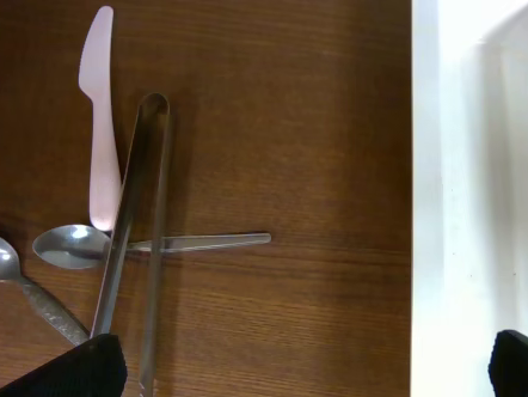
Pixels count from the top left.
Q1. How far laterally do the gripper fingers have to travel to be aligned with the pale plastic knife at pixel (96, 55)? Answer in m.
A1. Estimate: 0.157 m to the left.

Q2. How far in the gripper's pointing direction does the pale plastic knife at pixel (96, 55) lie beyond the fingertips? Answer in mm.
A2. 232 mm ahead.

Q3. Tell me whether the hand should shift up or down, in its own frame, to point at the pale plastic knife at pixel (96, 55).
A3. It's up in the gripper's frame.

